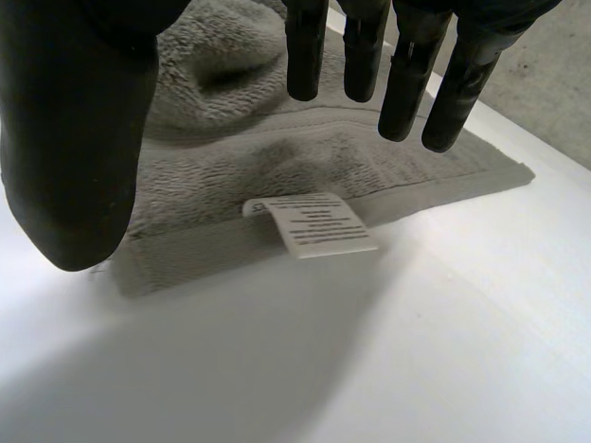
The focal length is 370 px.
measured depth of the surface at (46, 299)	11.1 centimeters
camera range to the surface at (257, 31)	19.6 centimeters
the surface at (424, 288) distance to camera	18.3 centimeters
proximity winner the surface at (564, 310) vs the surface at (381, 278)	the surface at (381, 278)
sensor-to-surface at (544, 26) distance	56.3 centimeters
